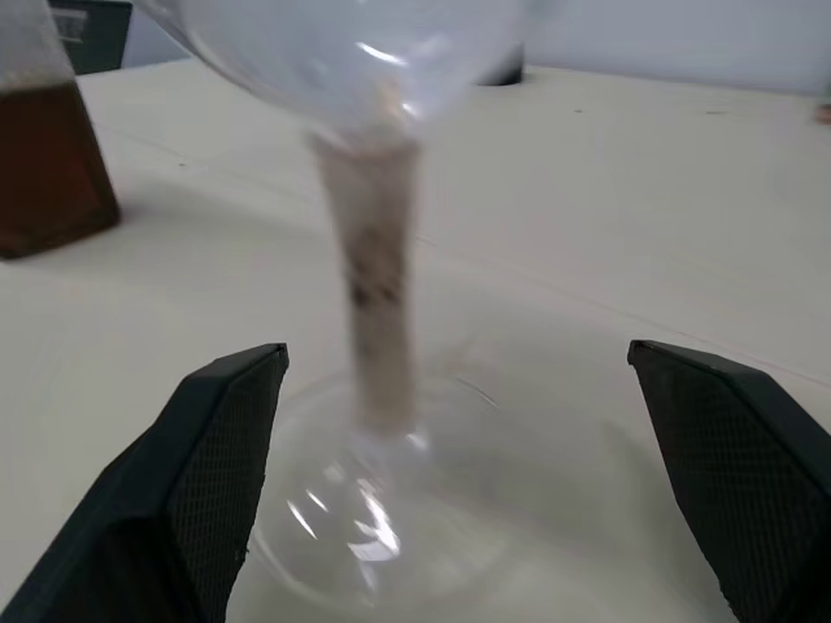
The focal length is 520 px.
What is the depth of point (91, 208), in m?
0.258
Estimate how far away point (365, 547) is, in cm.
12.1
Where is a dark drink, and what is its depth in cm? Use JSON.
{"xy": [56, 219], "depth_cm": 24.8}
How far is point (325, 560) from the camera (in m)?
0.118
